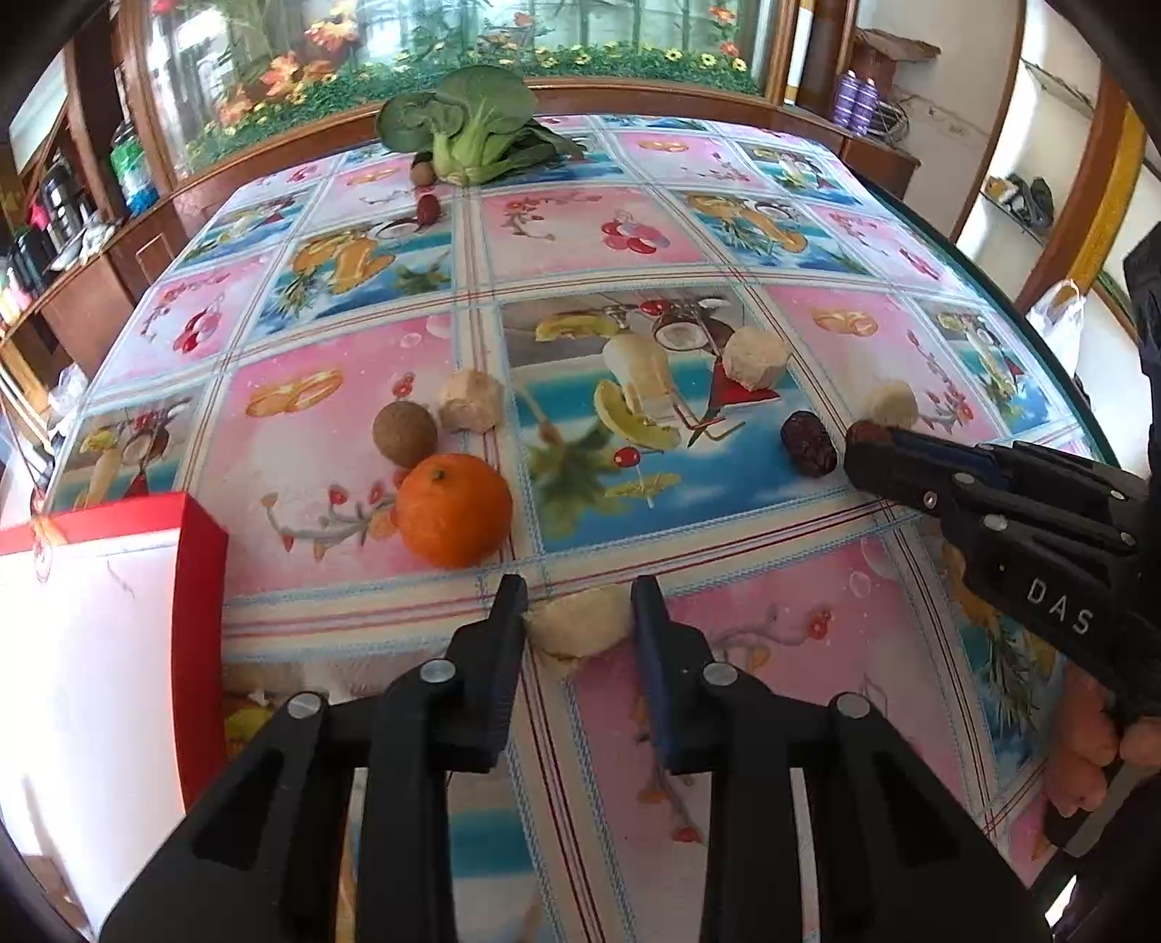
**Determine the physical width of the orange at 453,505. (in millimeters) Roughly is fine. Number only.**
32

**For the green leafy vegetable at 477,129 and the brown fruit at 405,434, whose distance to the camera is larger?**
green leafy vegetable

